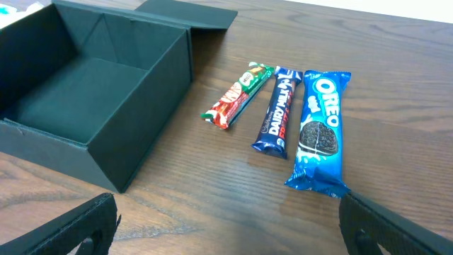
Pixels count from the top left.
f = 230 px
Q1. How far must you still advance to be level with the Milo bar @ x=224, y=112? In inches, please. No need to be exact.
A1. 7

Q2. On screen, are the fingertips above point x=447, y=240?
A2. yes

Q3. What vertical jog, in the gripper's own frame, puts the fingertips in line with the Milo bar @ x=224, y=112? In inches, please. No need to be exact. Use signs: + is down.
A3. 1

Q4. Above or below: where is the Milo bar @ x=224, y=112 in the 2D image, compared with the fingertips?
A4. above

